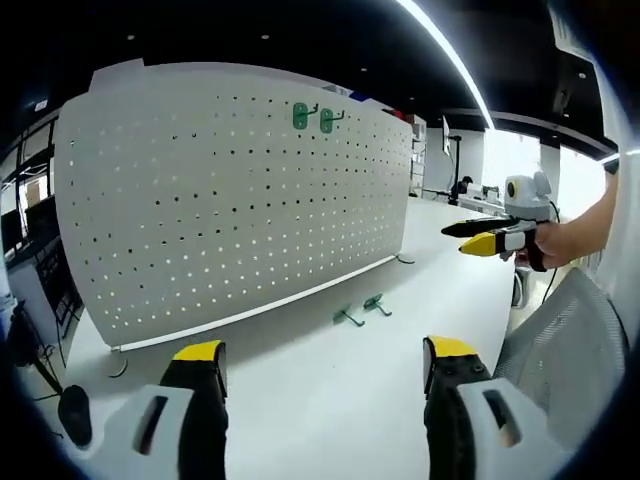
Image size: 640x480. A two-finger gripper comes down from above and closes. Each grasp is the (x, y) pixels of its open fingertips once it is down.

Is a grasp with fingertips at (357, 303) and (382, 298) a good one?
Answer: No

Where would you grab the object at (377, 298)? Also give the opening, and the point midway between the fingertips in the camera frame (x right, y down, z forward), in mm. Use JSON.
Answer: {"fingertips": [[360, 306], [384, 301]], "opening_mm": 53, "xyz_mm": [92, 109, 368]}

